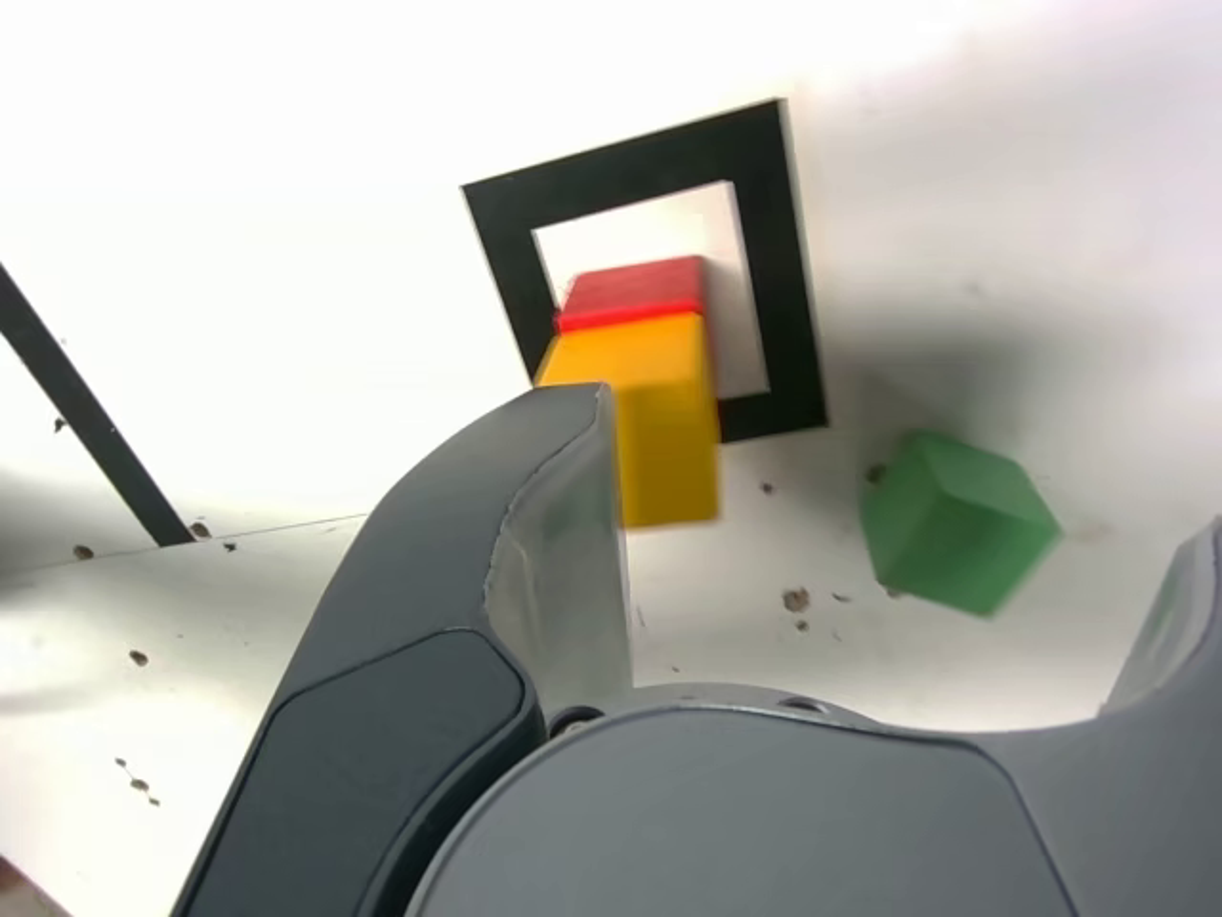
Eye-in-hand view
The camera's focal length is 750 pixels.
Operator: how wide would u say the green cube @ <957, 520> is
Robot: Approx. 6.1 cm
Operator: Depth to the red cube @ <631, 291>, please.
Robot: Approx. 21.2 cm
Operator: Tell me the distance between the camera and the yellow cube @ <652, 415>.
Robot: Approx. 16.8 cm
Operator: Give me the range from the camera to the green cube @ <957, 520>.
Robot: Approx. 22.3 cm
